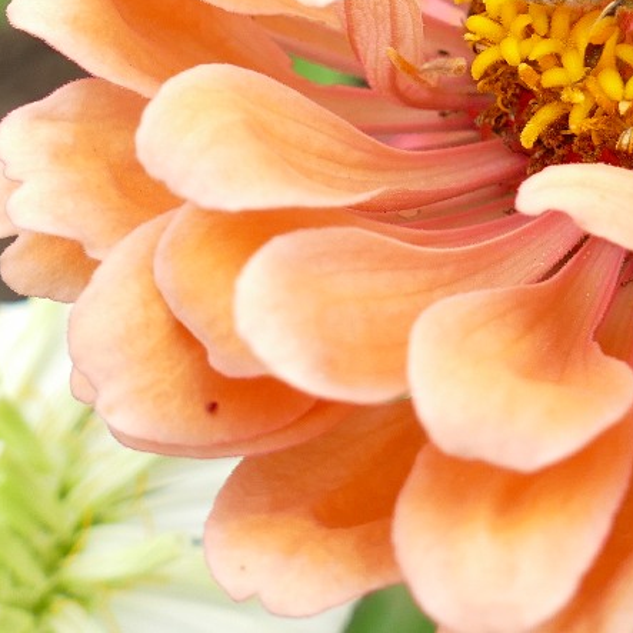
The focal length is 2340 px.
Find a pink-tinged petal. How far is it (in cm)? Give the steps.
Pixel: (293, 150)
Opposite edges: (143, 127), (517, 176)
Apparent size = √((517 − 143)² + (176 − 127)²) = 377 px
Physical size ≈ 2.1 cm
Distance = focal length × physical size / apparent size = 2340 × 2.1 / 377 = 13.0 cm
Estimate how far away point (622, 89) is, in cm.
13.8
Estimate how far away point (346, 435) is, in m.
0.128
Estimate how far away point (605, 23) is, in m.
0.139
